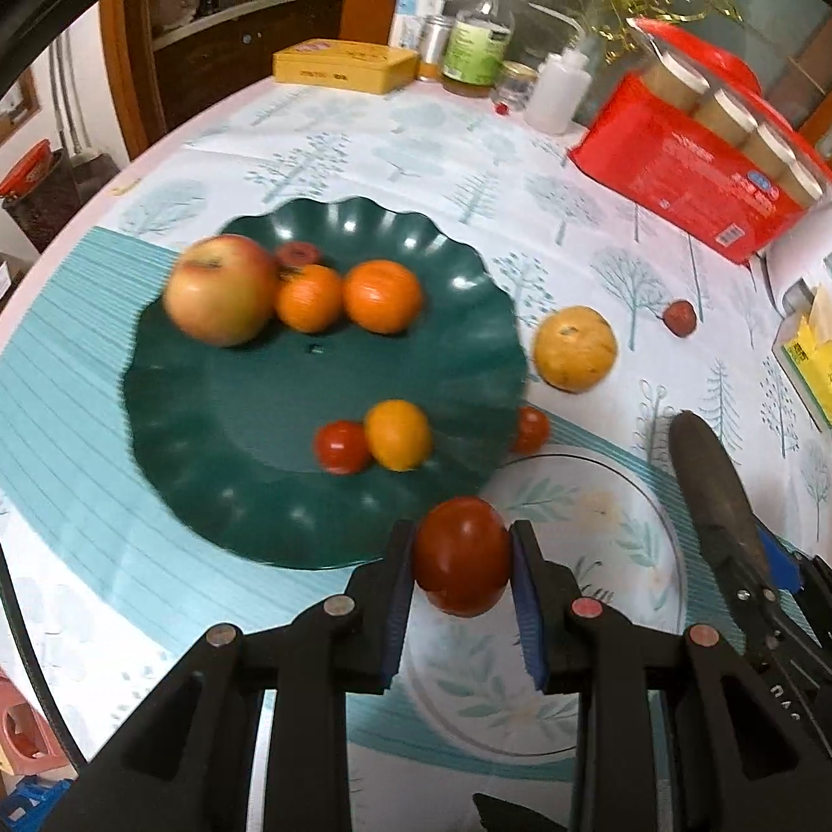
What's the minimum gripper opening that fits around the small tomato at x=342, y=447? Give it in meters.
0.03 meters.
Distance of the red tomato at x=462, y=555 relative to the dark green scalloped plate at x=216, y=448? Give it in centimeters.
16 centimeters.
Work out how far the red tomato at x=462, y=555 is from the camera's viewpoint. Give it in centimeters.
10 centimeters.
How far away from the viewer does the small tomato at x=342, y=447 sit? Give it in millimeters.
185 millimeters.
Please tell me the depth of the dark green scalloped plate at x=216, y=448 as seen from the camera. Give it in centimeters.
19 centimeters.
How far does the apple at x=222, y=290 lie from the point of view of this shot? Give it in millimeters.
163 millimeters.
